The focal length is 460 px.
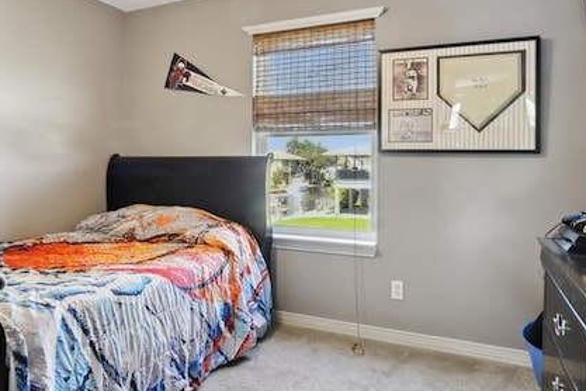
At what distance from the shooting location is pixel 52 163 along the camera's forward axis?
3297 mm

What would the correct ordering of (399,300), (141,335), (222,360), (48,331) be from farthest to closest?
1. (399,300)
2. (222,360)
3. (141,335)
4. (48,331)

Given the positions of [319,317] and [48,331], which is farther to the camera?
[319,317]

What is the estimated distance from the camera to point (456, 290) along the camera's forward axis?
3.00m

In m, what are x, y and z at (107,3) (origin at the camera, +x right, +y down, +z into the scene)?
(-1.60, -1.65, 3.67)

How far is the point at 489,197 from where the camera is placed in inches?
114

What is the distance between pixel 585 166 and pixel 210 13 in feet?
9.01

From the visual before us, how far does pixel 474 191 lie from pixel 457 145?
0.98 ft

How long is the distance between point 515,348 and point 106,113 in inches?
135

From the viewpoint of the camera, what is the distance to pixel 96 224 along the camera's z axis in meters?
3.29

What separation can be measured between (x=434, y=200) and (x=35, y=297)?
232 cm

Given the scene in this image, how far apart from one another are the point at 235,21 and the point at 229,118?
764mm

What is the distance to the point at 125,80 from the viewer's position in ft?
12.9

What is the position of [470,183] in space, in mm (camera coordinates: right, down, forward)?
(1063, -81, 2927)

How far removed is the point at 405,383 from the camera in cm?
261

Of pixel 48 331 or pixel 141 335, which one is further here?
pixel 141 335

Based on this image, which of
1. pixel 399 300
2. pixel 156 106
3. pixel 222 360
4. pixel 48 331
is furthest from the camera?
pixel 156 106

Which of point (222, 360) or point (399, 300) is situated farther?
point (399, 300)

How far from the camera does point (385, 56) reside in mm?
3047

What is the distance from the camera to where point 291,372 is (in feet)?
8.77

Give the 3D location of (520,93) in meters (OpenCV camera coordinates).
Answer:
(1.29, -0.59, 2.75)

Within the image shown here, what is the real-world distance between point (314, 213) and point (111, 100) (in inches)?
79.9

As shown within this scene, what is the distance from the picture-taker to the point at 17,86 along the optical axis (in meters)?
2.98
